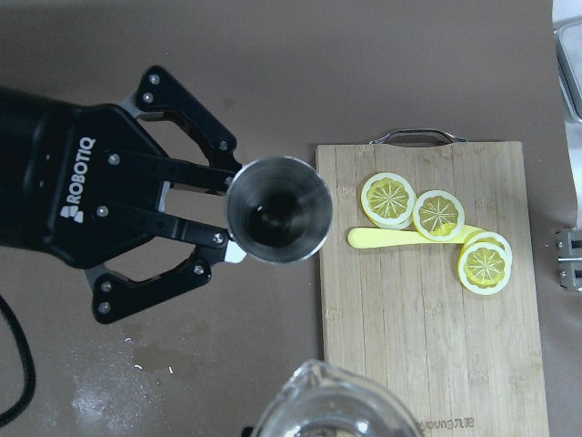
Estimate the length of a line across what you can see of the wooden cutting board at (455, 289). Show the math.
Real span ~ 23.7 cm
Edges: (322, 295), (534, 287)
Span in the image = sqrt((534 - 322)**2 + (295 - 287)**2) = 212 px
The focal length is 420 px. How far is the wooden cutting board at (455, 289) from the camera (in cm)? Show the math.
Depth = focal length * real span / span in the image = 420 * 23.7 / 212 = 47.0 cm
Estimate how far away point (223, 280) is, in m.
0.463
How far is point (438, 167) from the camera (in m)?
0.475
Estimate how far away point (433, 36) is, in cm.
51.2
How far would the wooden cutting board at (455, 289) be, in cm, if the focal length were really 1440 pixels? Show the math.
Depth = focal length * real span / span in the image = 1440 * 23.7 / 212 = 161.0 cm
